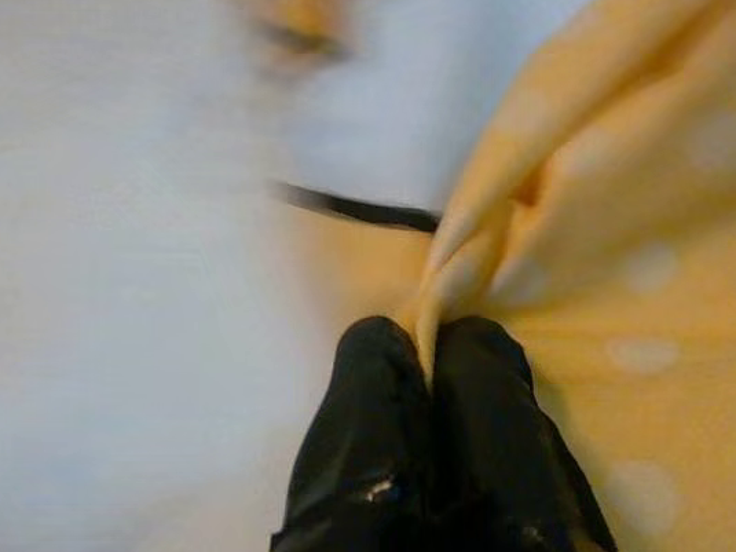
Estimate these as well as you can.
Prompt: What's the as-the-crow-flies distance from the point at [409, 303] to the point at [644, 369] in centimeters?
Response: 4.3

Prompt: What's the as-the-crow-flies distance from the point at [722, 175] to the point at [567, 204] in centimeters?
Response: 2.8

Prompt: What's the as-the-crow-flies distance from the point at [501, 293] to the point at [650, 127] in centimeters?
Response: 3.8

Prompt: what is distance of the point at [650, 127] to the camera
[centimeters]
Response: 9.5

